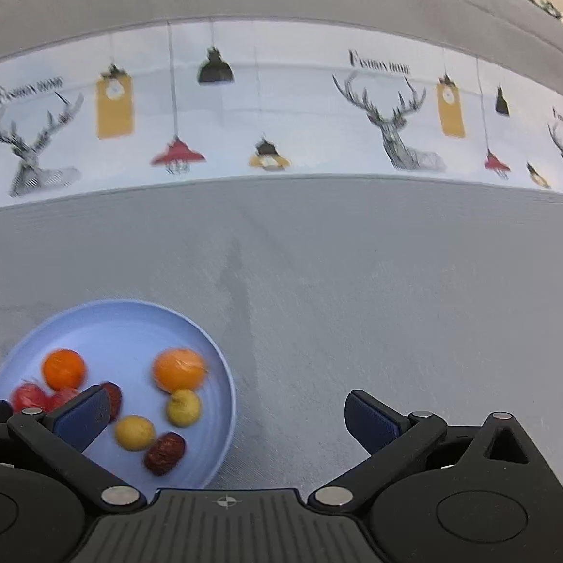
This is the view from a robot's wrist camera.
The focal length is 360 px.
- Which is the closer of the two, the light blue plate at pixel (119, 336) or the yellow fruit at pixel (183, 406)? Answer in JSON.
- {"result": "yellow fruit"}
